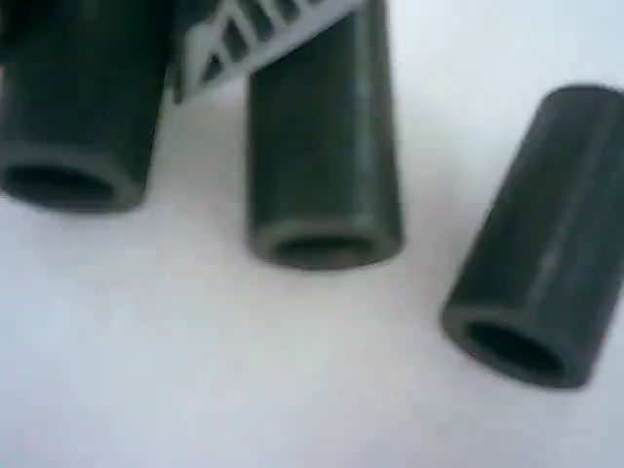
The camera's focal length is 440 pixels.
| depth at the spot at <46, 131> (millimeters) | 99 |
